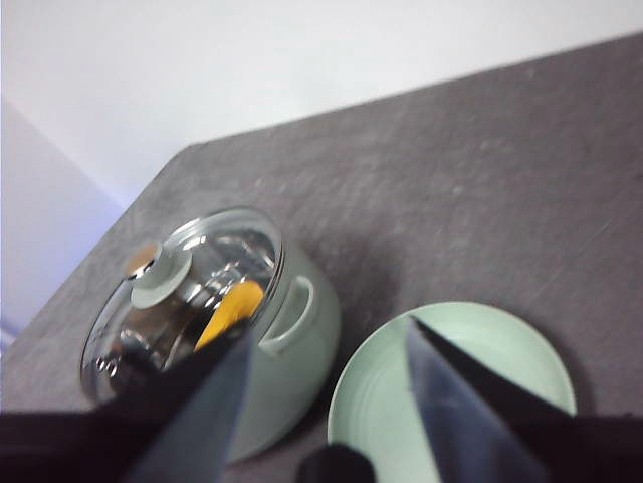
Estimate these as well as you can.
The plate located at (502,347) vs the surface at (299,37), which is nearer the lens?
plate located at (502,347)
Which object lies further away from the lens, the steamer located at (291,343) or the surface at (154,22)?
surface at (154,22)
is the camera less than 4 cm away from the surface at (486,437)
Return a boolean.
False
Could you tell me how far apart the steamer located at (291,343) and the plate located at (502,347) really are in centimeters? Digits only.
17.9
How far would I have to move to get from the surface at (407,308) to the surface at (164,142) in a straight line in centimeters? Digits only.
95.6
Relative to the camera, is the surface at (575,84) farther off than the surface at (154,237)? Return a boolean.
False
Depth reading at the surface at (164,142) in centimeters? Digits only.
120.5
